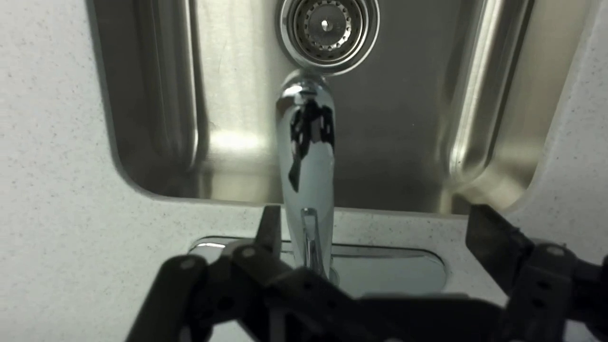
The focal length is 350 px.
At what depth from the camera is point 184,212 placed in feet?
1.086

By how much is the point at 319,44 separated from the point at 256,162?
167 millimetres

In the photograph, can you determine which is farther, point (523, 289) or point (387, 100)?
point (387, 100)

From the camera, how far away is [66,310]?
15.09 inches

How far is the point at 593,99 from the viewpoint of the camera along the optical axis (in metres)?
0.278

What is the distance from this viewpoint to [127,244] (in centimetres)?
34.8

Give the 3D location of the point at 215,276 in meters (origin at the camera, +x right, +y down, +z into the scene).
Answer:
(-0.029, 0.034, 0.112)

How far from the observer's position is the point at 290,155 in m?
0.153

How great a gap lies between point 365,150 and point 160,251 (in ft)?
0.882

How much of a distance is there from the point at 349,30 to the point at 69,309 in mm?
449

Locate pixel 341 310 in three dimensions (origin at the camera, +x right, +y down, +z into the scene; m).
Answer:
(0.009, 0.033, 0.083)

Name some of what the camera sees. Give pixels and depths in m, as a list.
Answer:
- drain (328, 25): 0.416 m
- sink (390, 156): 0.452 m
- nozzle (308, 156): 0.151 m

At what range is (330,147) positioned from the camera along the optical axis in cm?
15.4

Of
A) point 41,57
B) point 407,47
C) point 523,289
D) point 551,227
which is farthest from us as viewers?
point 407,47

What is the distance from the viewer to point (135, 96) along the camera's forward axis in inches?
14.17

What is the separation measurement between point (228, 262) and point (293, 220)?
0.250 ft

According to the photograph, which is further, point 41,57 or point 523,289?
point 41,57

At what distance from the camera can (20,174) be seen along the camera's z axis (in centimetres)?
31.9
